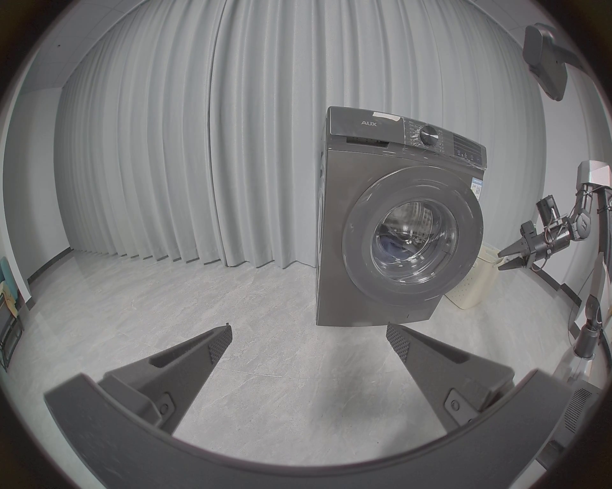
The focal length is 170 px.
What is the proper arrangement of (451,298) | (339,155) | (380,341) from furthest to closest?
(451,298) → (380,341) → (339,155)

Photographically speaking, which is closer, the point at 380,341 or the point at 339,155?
the point at 339,155

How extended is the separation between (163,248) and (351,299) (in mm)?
1565

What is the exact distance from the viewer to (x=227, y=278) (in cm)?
104.9

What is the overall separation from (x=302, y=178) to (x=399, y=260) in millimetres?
686

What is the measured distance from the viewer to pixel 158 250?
117.5cm

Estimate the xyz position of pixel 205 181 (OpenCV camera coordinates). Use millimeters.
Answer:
(-655, -406, 950)

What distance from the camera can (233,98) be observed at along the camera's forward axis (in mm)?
720

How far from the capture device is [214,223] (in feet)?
3.329

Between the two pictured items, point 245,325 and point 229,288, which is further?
point 229,288

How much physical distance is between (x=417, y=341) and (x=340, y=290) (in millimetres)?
572

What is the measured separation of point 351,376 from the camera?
1.661 ft

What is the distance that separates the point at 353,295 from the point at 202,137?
47.83 inches

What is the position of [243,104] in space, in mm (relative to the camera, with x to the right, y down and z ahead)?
(-344, -774, 715)

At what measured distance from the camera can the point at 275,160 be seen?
854 millimetres

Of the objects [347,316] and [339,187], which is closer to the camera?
[339,187]

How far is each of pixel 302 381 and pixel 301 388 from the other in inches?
1.10

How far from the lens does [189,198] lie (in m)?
0.944

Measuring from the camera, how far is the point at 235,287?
0.980m

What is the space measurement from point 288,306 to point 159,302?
81.5 cm

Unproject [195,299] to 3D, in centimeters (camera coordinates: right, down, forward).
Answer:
(-65.1, 33.2, 84.7)

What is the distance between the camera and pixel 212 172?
87.3 cm

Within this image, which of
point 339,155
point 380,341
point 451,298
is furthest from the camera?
point 451,298
